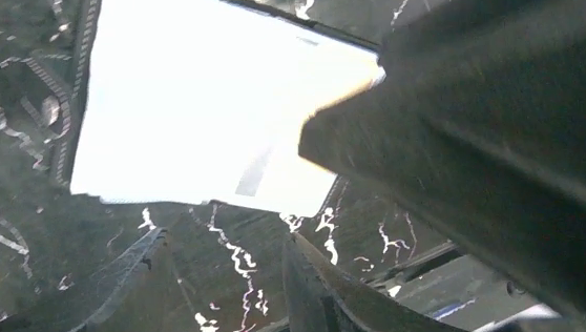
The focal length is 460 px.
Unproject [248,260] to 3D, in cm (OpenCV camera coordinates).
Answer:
(-2.9, 5.9, 28.3)

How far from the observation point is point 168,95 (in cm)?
20.3

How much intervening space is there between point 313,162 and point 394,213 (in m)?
0.210

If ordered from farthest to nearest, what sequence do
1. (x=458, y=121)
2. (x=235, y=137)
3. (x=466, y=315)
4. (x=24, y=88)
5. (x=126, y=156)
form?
(x=466, y=315) > (x=235, y=137) > (x=126, y=156) > (x=24, y=88) > (x=458, y=121)

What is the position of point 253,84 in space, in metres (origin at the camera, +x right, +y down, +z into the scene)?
(-0.020, -0.039, 0.221)

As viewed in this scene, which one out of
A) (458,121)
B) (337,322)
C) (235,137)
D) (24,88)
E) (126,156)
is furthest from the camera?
(235,137)

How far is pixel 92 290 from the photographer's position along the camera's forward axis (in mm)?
87

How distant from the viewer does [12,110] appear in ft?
0.580

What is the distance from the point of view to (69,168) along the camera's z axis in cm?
20.0

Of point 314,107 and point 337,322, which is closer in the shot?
point 337,322

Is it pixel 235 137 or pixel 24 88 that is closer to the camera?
pixel 24 88

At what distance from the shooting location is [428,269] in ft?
1.242

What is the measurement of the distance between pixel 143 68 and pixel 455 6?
123 millimetres

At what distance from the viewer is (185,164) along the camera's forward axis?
0.222 m

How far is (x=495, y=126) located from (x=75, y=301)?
0.090m

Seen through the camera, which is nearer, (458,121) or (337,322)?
(337,322)

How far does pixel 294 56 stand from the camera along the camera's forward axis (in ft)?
0.734

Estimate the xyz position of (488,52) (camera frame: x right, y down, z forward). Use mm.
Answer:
(37, -22, 93)

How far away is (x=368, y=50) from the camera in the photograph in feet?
0.790

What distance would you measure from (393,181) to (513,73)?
35mm

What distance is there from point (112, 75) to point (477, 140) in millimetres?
149

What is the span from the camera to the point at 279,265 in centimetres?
29.9

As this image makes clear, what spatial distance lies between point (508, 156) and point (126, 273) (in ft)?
0.278
